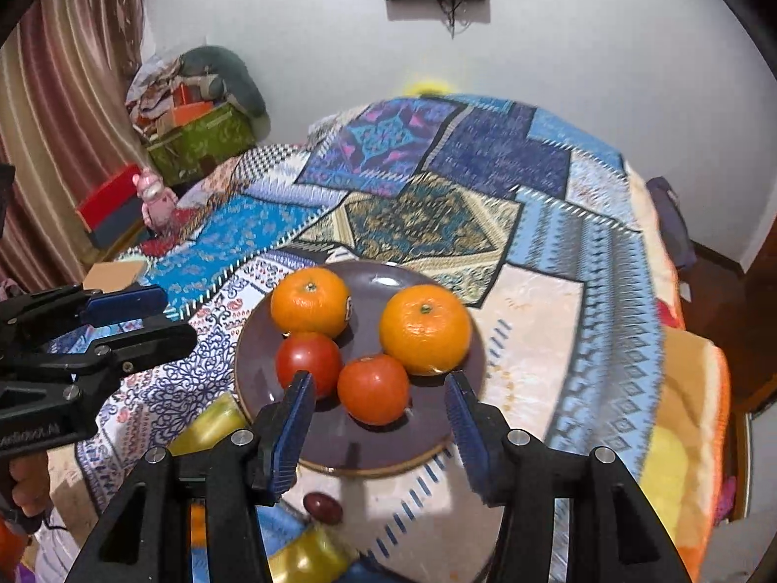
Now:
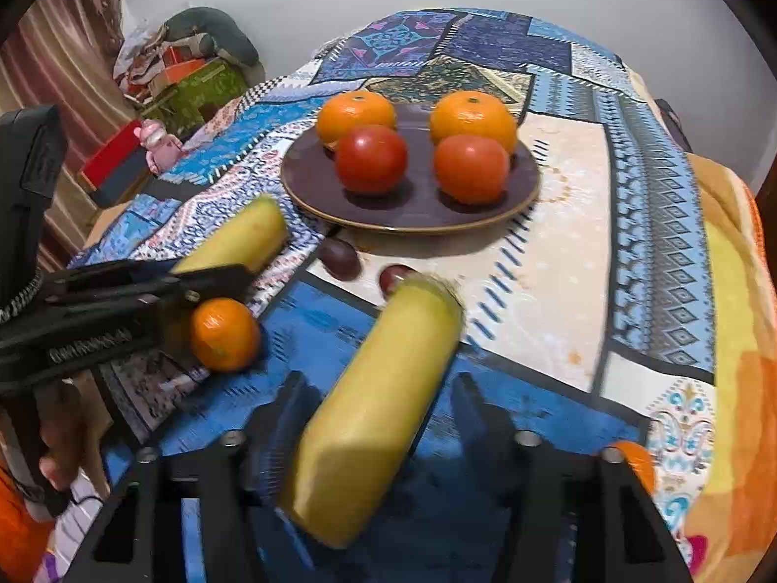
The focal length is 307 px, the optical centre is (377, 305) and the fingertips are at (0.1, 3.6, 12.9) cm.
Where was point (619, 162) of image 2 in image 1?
[579, 362]
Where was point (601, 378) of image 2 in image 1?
out of view
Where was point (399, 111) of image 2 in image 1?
[356, 283]
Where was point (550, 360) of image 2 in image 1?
[433, 576]
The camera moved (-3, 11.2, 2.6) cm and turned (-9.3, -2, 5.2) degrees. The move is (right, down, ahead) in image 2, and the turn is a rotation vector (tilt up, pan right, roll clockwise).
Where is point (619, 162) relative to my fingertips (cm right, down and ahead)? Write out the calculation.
Same point in image 1: (579, 362)
Lens distortion: too large to triangulate
Depth by eye ~ 17.0 cm
Right of the camera ~ 19.6 cm
Down from the camera ~ -11.5 cm
Offset = (right, down, depth) - fingertips = (19.6, -11.5, 17.0) - (0.1, 3.6, 12.9) = (19.5, -15.1, 4.1) cm
Between the fingers? no
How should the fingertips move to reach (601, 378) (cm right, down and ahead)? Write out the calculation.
Same point in image 1: out of view, so can't triangulate
Depth by eye ~ 11.6 cm
Right of the camera ~ 10.8 cm
Down from the camera ~ 3.5 cm
Offset = (right, down, depth) - fingertips = (10.8, 3.5, 11.6) - (0.1, 3.6, 12.9) = (10.7, -0.1, -1.3) cm
Between the fingers? no
